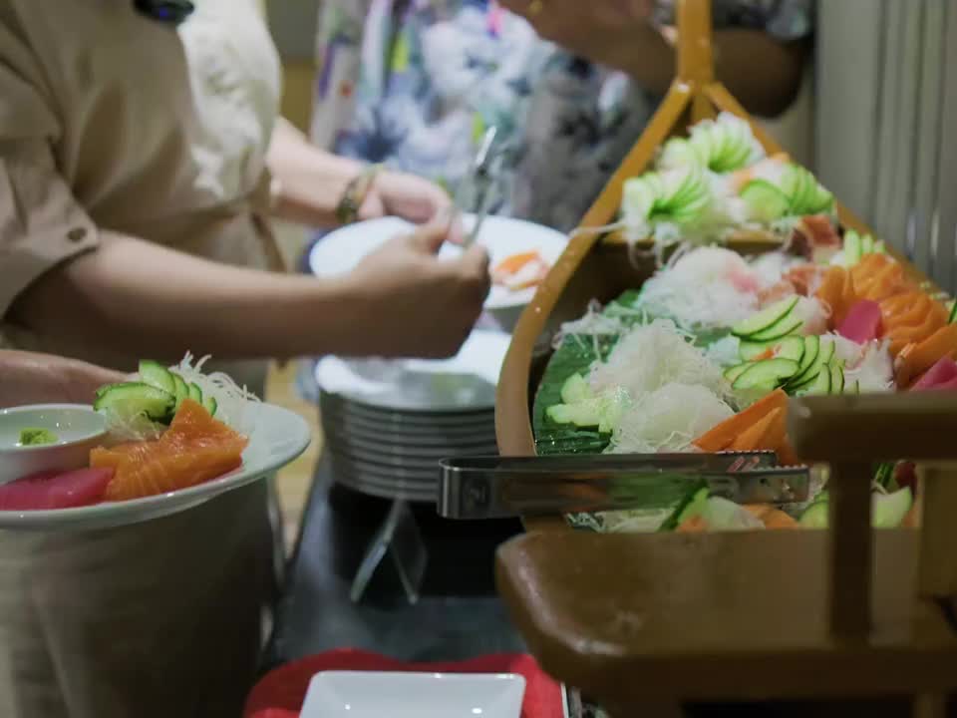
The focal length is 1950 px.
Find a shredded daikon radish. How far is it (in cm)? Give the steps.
Pixel: (656, 363)
Edge pixels: (595, 364), (721, 369)
Size in the image = √((721 − 595)² + (369 − 364)²) = 126 px
True size ≈ 8.6 cm
Depth = focal length × true size / size in the image = 1950 × 8.6 / 126 = 133.1 cm
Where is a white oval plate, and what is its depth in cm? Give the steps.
Pixel: (491, 237)
Edge pixels: (313, 248), (563, 248)
Size in the image = 563 − 313 = 250 px
True size ≈ 25.2 cm
Depth = focal length × true size / size in the image = 1950 × 25.2 / 250 = 196.6 cm
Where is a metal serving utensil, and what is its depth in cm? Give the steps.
Pixel: (613, 482)
Edge pixels: (442, 490), (809, 474)
Size in the image = √((809 − 442)² + (490 − 474)²) = 367 px
True size ≈ 19.5 cm
Depth = focal length × true size / size in the image = 1950 × 19.5 / 367 = 103.6 cm
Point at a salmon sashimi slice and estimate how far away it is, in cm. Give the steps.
Pixel: (172, 457)
Edge pixels: (92, 467), (241, 435)
Size in the image = √((241 − 92)² + (467 − 435)²) = 152 px
True size ≈ 9.8 cm
Depth = focal length × true size / size in the image = 1950 × 9.8 / 152 = 125.7 cm
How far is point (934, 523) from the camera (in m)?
0.893
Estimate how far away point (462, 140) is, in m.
2.262
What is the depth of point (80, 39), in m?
1.550
